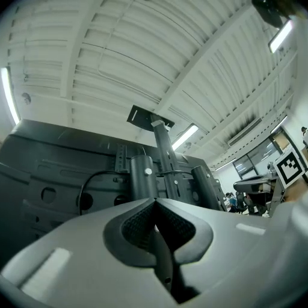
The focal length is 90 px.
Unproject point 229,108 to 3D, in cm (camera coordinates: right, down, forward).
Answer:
(178.9, -108.1, 165.6)

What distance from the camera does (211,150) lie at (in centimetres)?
305.5

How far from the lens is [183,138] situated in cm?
167.7

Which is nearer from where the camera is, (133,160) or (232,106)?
(133,160)

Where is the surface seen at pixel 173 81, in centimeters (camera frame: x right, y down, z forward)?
(30.0, -111.0, 115.7)

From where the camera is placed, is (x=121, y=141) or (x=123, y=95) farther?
(x=123, y=95)

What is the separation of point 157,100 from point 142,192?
1.583 m

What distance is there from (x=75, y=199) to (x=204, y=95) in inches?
79.55

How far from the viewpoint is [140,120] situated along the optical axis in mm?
462

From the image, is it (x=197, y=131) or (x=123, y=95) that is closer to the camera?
(x=123, y=95)

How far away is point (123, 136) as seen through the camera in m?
1.912

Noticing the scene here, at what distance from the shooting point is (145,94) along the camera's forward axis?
4.167ft

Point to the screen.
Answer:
[40,175]

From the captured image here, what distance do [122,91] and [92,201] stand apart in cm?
150.3

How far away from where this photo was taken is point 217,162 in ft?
14.782

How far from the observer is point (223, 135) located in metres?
2.482

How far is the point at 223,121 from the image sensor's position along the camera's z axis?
6.345 feet

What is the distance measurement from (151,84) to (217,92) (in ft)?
4.170
